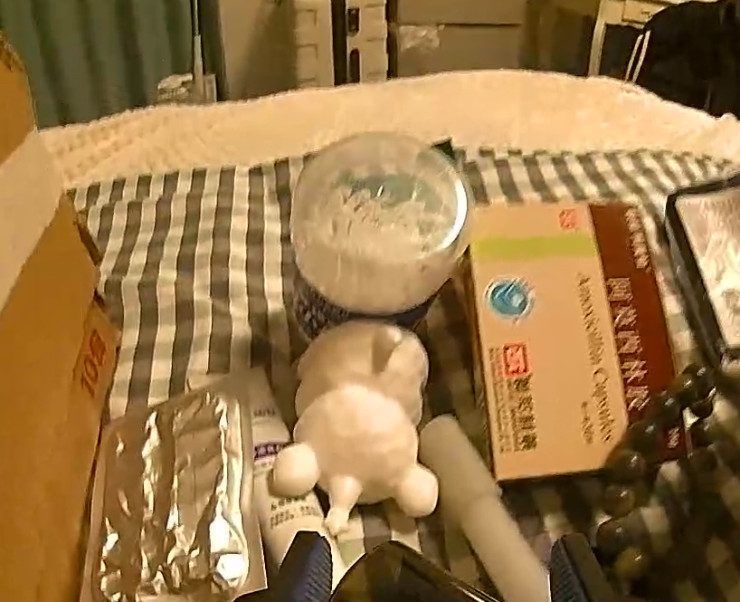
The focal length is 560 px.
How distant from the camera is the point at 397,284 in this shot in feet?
0.633

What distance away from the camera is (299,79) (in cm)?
152.9

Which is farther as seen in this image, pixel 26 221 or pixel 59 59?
pixel 59 59

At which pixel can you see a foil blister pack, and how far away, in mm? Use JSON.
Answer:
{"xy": [170, 510], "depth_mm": 164}

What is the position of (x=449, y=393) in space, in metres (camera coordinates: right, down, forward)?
(0.031, 0.037, 0.219)

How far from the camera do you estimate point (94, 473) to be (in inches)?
7.30

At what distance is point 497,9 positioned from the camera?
4.999 feet

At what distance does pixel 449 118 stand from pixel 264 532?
0.331m

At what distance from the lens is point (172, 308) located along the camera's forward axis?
0.838 ft

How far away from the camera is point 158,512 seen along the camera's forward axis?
16.4 centimetres

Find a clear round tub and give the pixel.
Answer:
(378, 230)

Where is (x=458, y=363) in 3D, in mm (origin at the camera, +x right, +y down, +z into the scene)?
(37, 26, 229)

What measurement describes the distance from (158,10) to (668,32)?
1623 mm

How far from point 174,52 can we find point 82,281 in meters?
1.922

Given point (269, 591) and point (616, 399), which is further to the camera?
point (616, 399)

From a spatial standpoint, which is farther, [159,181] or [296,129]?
[296,129]

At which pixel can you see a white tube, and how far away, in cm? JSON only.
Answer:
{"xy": [479, 500], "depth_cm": 17.0}

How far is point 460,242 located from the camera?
0.199 meters

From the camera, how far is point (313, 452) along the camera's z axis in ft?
0.576

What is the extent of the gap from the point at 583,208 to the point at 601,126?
0.235 m

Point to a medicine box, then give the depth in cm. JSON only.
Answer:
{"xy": [569, 338], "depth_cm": 18.9}

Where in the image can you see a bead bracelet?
[635,459]
